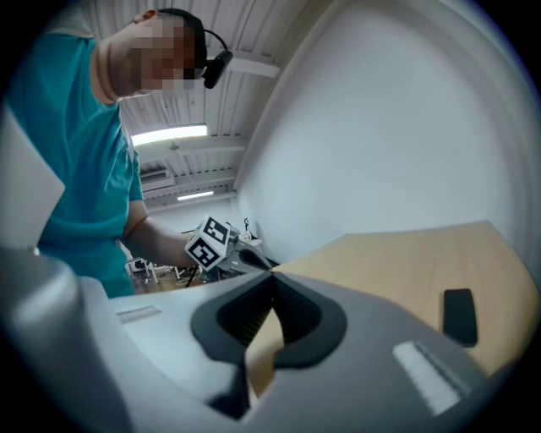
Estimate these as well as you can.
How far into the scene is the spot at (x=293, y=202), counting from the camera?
161.5 cm
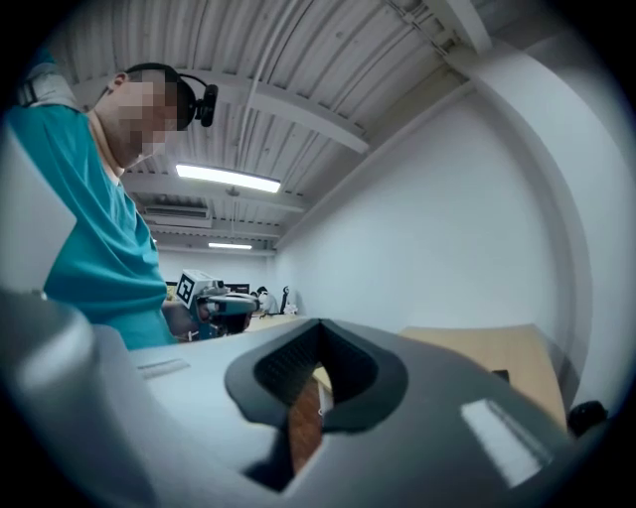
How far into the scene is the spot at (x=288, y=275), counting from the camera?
372.4 cm
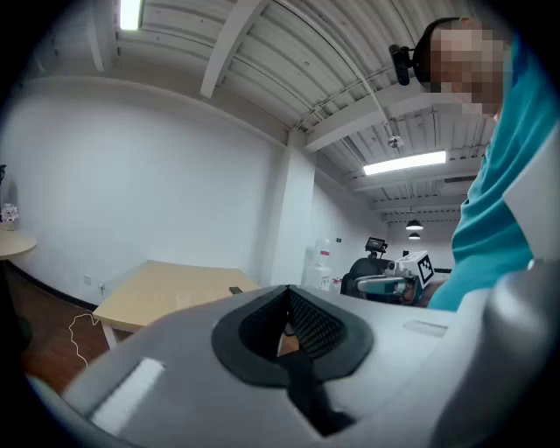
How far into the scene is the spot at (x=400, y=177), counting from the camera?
204.0 cm
